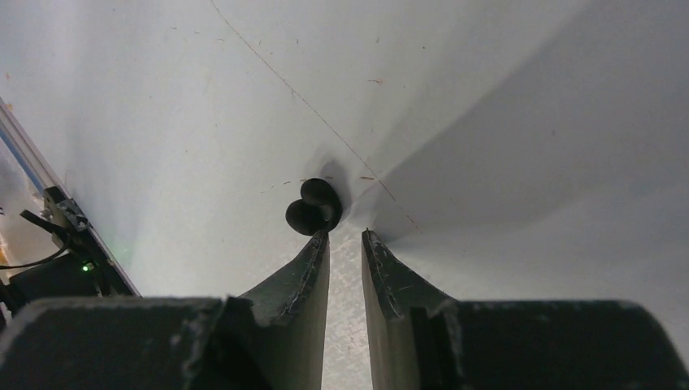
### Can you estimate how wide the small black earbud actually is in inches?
Somewhere near 0.8 inches.

